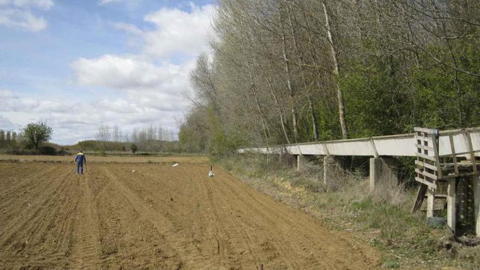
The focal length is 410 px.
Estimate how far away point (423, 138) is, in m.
9.121
